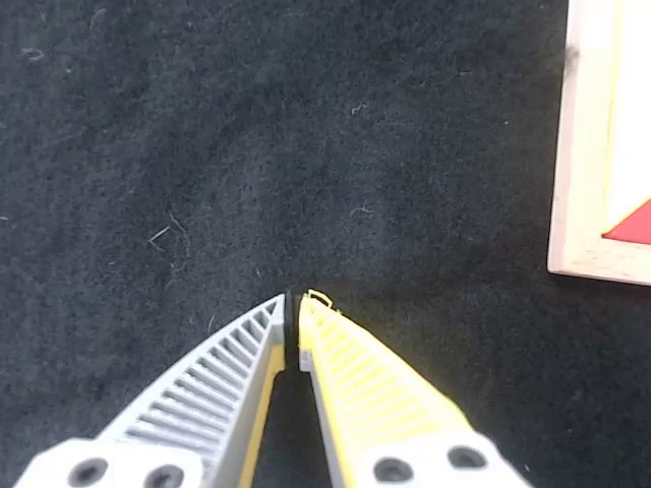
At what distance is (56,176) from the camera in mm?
130

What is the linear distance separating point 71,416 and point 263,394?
0.206 ft

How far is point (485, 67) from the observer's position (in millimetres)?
129

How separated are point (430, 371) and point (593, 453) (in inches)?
1.92

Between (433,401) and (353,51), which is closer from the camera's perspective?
(433,401)

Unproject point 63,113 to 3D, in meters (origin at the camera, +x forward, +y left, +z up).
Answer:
(0.131, 0.071, 0.035)

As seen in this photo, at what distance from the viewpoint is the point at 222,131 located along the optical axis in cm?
13.0

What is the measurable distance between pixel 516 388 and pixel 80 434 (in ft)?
0.392

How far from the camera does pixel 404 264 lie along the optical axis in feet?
0.414

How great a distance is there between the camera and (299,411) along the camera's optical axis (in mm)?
126

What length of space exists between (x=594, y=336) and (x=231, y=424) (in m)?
0.100

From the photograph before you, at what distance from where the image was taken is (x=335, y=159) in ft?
0.423

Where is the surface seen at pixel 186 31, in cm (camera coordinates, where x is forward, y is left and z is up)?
(13.2, 3.6, 5.9)

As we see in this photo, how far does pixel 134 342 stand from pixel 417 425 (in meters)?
0.082

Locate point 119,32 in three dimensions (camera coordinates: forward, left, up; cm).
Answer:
(13.3, 5.6, 5.9)

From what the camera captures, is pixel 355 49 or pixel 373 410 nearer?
pixel 373 410

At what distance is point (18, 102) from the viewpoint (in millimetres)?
131

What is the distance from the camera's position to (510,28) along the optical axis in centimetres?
12.9

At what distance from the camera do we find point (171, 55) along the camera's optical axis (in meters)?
0.132

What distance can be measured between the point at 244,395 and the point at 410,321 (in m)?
0.054
